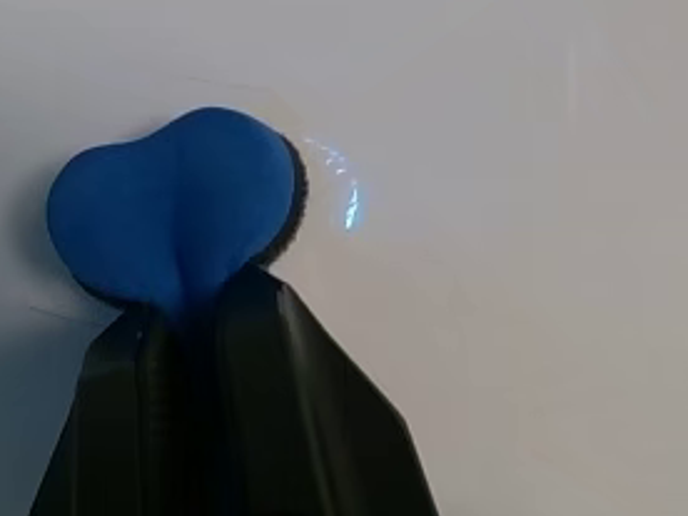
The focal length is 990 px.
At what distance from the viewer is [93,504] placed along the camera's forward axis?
0.089m

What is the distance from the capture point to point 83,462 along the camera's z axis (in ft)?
0.307

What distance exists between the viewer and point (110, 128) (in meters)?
0.152

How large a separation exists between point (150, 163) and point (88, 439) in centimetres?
5.2

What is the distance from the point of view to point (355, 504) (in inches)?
3.36

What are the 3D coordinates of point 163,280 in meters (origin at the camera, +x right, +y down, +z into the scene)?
(-0.024, 0.003, 0.126)

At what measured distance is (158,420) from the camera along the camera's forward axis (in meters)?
0.099

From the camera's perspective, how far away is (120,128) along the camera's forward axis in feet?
0.498

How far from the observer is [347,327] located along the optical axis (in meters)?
0.152

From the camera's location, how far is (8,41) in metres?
0.152

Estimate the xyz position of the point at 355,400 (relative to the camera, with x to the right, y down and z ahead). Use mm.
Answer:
(1, 14, 98)

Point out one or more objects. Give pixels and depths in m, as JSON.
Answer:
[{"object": "eraser", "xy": [170, 205], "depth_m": 0.131}]

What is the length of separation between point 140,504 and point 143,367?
19mm
